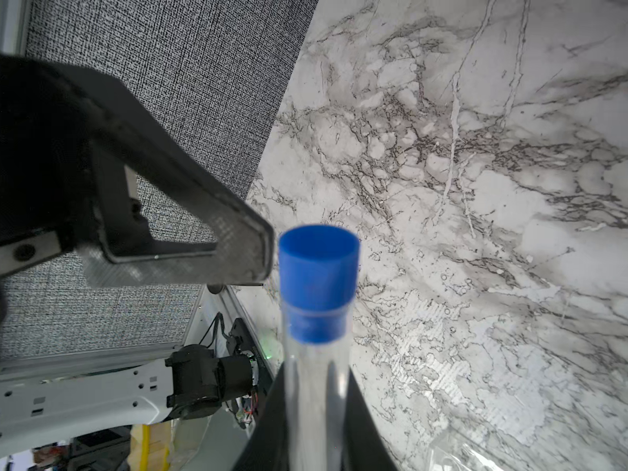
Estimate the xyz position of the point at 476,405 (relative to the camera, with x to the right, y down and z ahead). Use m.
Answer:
(0.142, 0.138, 0.233)

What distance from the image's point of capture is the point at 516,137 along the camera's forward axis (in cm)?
23.2

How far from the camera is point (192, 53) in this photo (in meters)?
0.486

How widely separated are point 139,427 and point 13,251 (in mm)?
821

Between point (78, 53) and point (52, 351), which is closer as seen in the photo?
point (78, 53)

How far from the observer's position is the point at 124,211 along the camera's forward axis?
0.311 feet

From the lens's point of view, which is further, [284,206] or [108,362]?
[108,362]

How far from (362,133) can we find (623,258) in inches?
10.98

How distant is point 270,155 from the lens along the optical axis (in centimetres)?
54.2

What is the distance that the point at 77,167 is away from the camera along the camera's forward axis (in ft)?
0.271

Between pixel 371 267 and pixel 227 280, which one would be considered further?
pixel 371 267

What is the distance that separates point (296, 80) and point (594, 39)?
1.389 ft

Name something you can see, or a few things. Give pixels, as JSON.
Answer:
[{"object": "tube", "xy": [316, 379]}]

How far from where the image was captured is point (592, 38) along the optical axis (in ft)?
0.663

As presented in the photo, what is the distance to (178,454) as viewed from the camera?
660 millimetres

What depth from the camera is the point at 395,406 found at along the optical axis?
0.938ft

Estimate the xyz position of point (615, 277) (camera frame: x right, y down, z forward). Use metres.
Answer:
(0.209, 0.027, 0.181)

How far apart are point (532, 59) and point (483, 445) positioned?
31.8 cm
